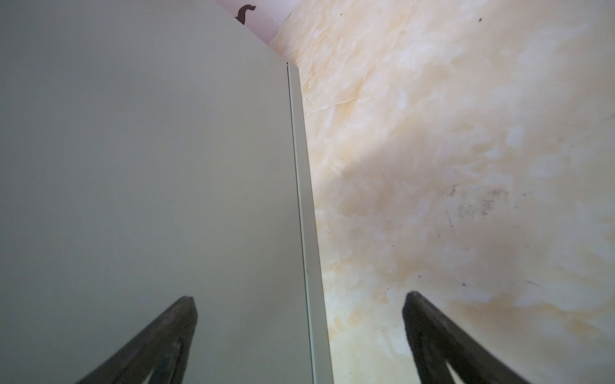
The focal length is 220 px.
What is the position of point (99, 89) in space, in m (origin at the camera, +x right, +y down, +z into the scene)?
(-0.122, -0.053, 0.133)

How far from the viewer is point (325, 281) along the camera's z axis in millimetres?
201

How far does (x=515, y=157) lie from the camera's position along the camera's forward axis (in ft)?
0.416

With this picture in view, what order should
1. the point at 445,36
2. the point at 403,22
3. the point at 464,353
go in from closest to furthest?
1. the point at 464,353
2. the point at 445,36
3. the point at 403,22

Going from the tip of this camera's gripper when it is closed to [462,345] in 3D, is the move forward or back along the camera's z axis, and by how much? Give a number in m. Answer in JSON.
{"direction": "back", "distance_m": 0.030}

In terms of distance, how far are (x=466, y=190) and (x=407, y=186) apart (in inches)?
1.46

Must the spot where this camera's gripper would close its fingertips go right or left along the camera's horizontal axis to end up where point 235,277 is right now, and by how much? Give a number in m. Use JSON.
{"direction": "left", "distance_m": 0.043}

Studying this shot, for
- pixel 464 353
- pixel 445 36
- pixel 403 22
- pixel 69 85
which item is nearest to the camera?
pixel 464 353

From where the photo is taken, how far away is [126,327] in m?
0.104

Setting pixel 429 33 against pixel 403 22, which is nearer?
pixel 429 33

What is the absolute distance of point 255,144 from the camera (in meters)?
0.211

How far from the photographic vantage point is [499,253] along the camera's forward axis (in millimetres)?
122

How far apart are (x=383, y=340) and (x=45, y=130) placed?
233mm

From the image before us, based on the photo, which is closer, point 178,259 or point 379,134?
point 178,259

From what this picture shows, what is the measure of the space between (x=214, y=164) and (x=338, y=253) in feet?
0.427

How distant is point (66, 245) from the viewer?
9.9 cm

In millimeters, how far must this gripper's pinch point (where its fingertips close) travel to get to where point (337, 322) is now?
113

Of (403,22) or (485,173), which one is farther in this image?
(403,22)

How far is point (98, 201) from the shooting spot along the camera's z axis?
11.3 cm

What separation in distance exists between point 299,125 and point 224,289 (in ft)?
0.637

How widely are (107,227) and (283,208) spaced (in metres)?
0.127

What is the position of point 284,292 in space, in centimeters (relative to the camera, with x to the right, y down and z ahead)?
(-1.1, 8.3, 17.3)

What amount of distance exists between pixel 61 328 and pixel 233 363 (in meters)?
0.085

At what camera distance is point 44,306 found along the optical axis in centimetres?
8.9

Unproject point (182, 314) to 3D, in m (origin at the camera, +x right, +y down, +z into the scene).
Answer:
(-0.045, 0.049, 0.084)

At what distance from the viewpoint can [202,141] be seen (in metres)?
0.171

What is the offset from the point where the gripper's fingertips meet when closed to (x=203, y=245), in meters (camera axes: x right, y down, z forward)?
(-0.062, -0.011, 0.049)
